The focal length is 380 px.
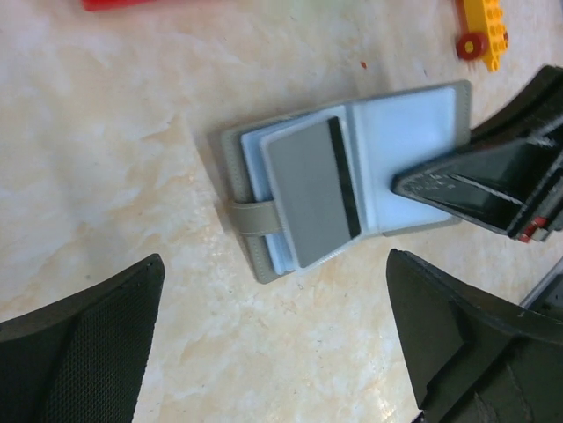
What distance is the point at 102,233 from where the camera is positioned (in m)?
0.200

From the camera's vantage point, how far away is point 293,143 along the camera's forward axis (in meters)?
0.225

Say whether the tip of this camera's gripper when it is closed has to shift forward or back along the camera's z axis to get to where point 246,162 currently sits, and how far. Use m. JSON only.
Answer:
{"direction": "forward", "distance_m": 0.077}

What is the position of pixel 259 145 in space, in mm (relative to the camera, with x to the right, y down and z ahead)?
(-13, -38, 222)

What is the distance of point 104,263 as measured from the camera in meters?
0.201

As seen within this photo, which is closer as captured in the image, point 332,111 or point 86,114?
point 86,114

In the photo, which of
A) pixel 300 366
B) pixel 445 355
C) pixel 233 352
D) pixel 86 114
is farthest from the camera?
pixel 300 366

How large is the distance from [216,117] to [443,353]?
18.8cm

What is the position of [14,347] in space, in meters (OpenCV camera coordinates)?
(-0.044, 0.022, 0.062)

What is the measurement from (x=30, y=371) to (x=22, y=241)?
0.459 ft

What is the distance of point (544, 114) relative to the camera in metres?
0.220

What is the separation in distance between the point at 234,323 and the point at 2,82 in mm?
180

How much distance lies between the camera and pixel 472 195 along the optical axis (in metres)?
0.250

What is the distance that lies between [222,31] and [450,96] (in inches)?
5.79

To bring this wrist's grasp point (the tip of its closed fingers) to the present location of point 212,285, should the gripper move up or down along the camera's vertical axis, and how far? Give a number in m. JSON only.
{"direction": "down", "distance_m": 0.026}

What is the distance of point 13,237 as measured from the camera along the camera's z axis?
0.583 feet

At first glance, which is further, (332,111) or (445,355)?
(332,111)

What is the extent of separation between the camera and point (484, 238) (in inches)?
16.83

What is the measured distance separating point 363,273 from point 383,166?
0.337ft

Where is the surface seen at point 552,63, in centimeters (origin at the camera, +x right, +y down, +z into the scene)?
(39.1, -21.4, 54.2)

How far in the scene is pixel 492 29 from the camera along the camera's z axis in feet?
1.244

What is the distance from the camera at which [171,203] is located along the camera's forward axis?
221mm

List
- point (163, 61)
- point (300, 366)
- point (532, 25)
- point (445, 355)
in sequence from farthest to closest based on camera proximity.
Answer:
point (532, 25) → point (300, 366) → point (163, 61) → point (445, 355)

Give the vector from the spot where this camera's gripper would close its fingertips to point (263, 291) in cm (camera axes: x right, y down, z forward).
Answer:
(-1.2, 3.5, 10.9)

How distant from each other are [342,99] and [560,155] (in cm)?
15.1

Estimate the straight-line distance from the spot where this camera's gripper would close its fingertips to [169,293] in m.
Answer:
0.101

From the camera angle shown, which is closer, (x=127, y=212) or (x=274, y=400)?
(x=127, y=212)
